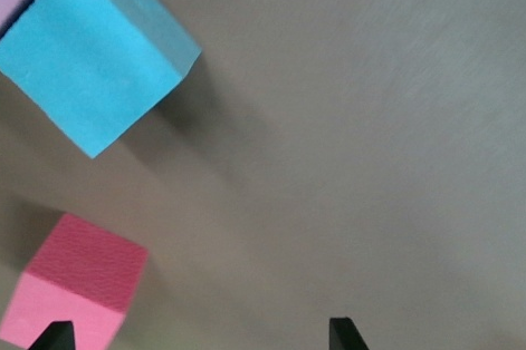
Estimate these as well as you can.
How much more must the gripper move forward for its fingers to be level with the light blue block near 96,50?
The light blue block near 96,50: 1.9 centimeters.

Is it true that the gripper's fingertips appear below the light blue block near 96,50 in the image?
Yes.

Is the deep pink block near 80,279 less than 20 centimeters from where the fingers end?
Yes.

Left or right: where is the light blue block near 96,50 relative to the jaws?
Left for the light blue block near 96,50.

